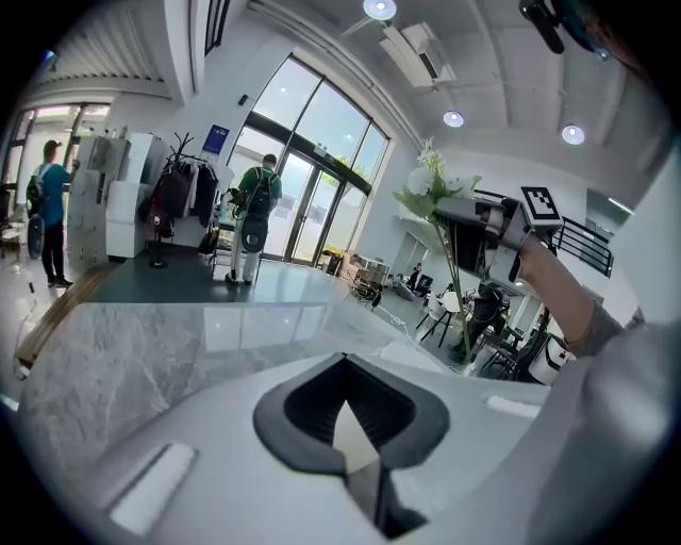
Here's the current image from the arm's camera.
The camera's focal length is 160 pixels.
Quick one: depth of the spot at pixel <339, 151> (m)? Just the number.
3.30

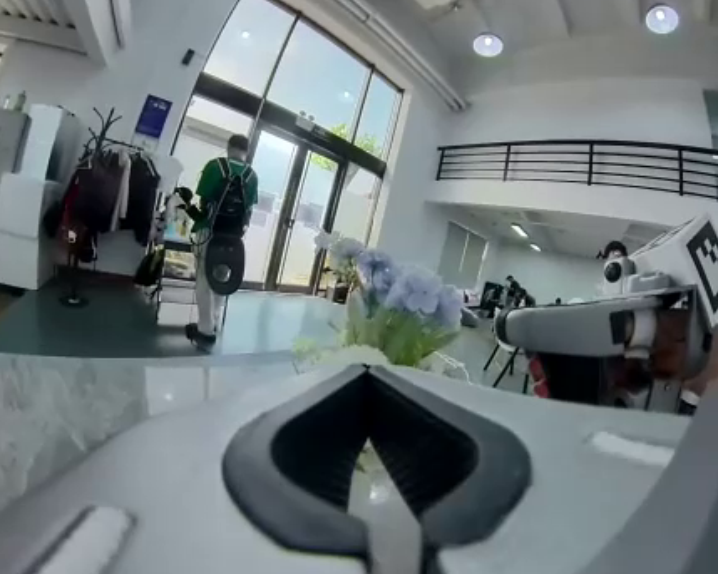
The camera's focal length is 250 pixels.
Quick one: depth of the blue wall sign seen at <154, 116> (m)? Just the number.
1.93

